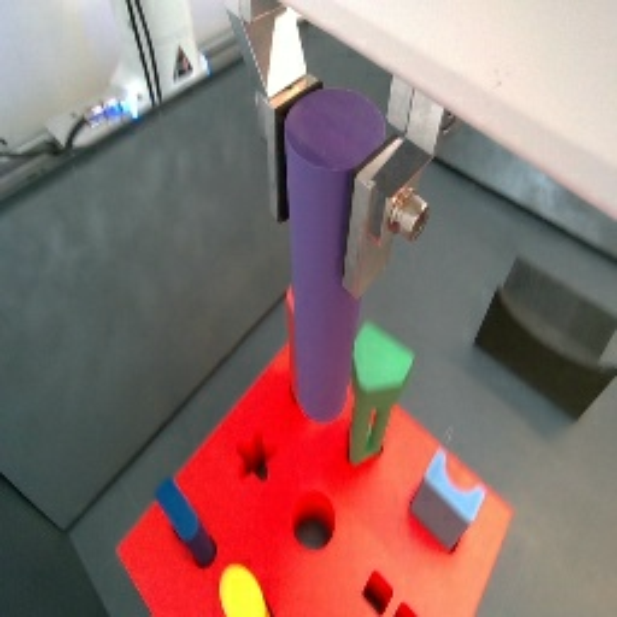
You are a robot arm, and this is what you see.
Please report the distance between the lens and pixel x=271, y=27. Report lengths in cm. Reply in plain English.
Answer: Its depth is about 12.3 cm.
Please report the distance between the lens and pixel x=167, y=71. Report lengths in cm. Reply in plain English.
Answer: 56.4 cm from the camera.
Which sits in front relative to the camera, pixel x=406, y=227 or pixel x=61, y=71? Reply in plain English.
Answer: Pixel x=406, y=227 is closer to the camera.
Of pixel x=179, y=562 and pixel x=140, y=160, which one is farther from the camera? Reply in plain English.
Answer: Probably pixel x=140, y=160.
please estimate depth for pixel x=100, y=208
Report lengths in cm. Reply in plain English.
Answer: 37.5 cm, roughly.
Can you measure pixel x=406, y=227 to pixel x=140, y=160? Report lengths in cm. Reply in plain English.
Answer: Around 36.1 cm.
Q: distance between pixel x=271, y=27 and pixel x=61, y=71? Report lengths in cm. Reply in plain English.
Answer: ~87.2 cm
